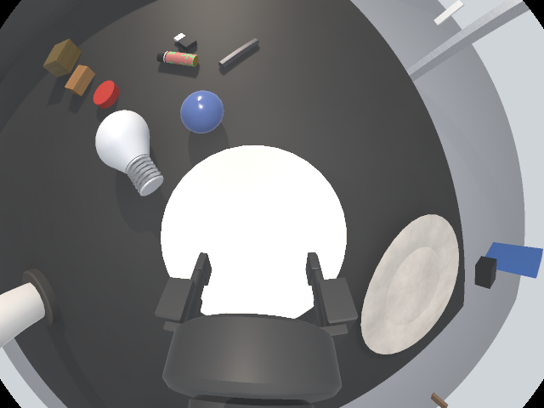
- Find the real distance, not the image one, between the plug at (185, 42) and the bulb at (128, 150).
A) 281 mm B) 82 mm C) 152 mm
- C)
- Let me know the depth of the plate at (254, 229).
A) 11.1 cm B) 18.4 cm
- B)
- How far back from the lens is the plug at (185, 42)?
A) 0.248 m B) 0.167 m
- B)
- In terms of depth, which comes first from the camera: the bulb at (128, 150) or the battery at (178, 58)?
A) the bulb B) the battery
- A)
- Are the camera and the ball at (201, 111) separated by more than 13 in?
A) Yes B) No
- B)
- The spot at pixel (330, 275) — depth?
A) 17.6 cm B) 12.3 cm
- A)
